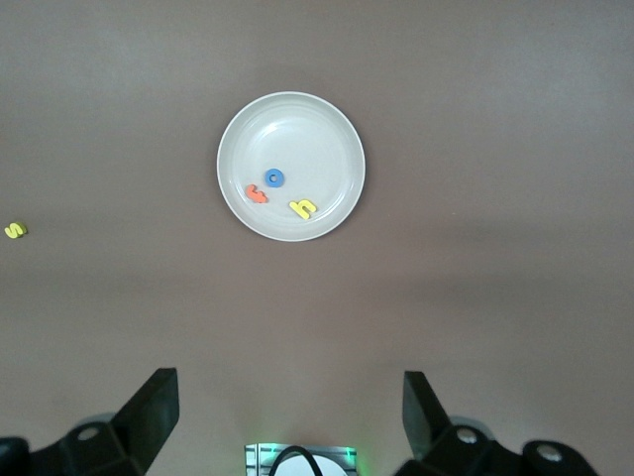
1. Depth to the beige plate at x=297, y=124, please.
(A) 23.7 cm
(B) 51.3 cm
B
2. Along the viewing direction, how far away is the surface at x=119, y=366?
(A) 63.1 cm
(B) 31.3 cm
A
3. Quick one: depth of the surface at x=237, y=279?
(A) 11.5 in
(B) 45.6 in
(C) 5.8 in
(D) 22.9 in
D
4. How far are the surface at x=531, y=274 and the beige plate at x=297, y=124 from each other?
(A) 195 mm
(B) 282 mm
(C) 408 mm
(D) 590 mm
C
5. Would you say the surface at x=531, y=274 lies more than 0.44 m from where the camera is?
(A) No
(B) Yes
B
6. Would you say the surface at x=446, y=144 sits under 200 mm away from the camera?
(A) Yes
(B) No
B
